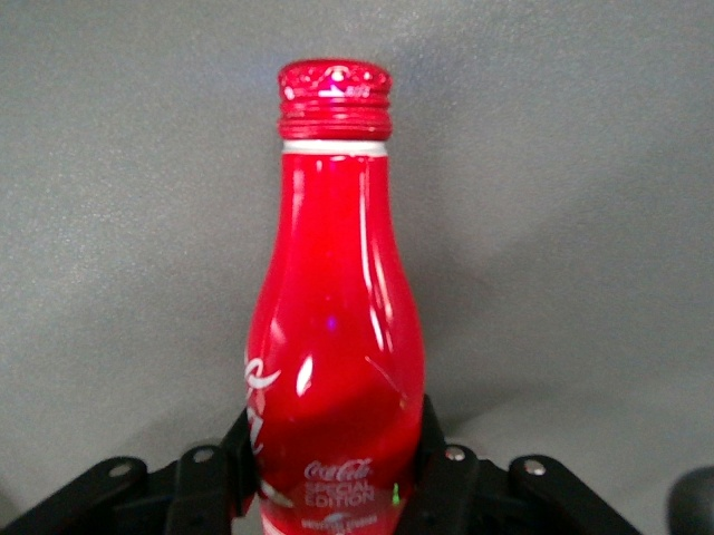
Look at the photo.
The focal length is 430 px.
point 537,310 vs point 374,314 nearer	point 374,314
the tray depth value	not found
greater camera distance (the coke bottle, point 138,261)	point 138,261
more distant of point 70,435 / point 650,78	point 70,435
